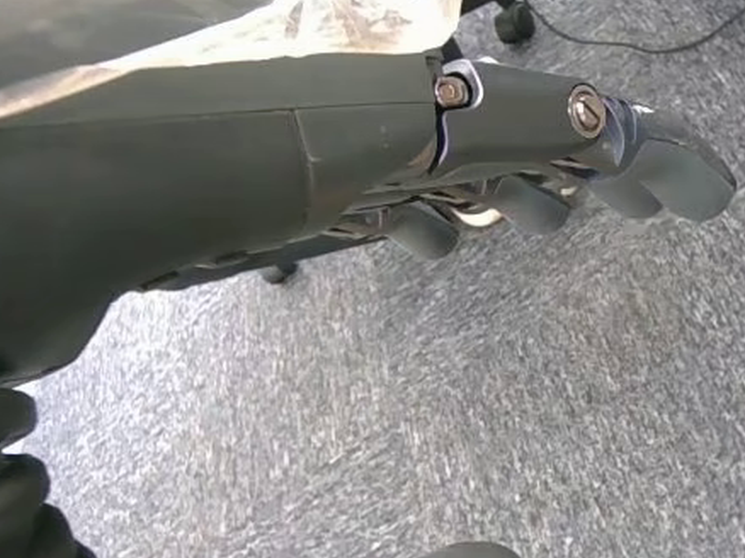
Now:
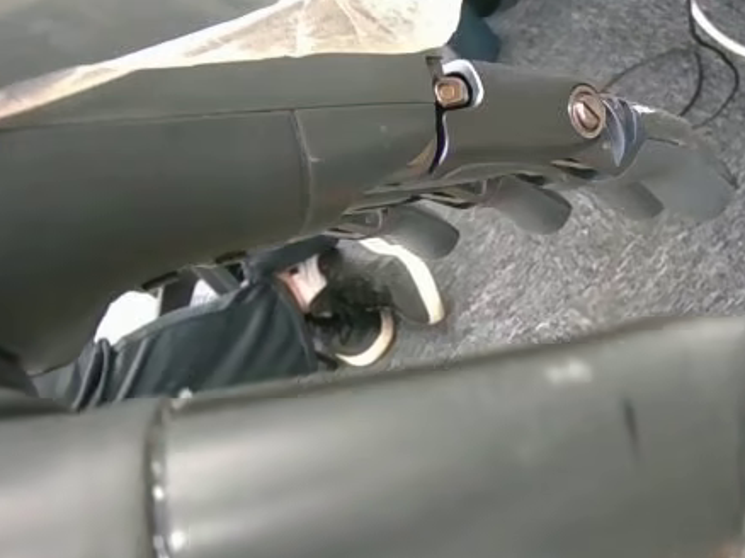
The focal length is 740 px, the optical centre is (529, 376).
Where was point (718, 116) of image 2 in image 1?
out of view
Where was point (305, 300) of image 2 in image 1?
hidden
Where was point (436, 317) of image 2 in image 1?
hidden
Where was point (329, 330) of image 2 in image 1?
hidden
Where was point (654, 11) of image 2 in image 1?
out of view
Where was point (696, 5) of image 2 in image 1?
out of view
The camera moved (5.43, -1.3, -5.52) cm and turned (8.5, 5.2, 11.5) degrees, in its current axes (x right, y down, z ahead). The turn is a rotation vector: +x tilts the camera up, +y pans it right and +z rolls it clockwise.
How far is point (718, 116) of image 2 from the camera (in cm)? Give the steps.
Same point in image 1: out of view, so can't triangulate
Depth by eye ≈ 89.3 cm
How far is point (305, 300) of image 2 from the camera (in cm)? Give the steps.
Same point in image 1: hidden, so can't triangulate
Depth by eye ≈ 102.9 cm
